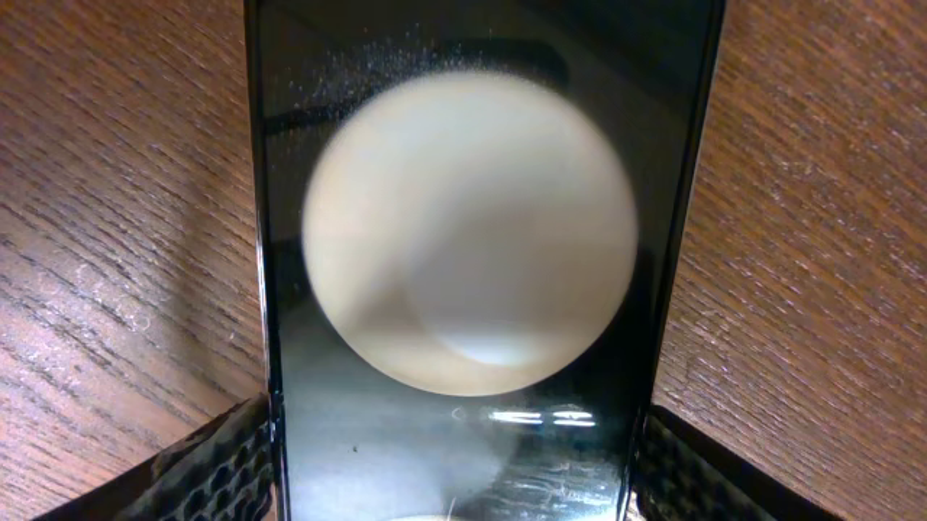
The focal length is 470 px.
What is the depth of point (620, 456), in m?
0.095
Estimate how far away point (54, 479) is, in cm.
10.4
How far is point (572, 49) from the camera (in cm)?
7.4
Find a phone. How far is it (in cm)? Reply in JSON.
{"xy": [394, 450], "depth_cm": 9.3}
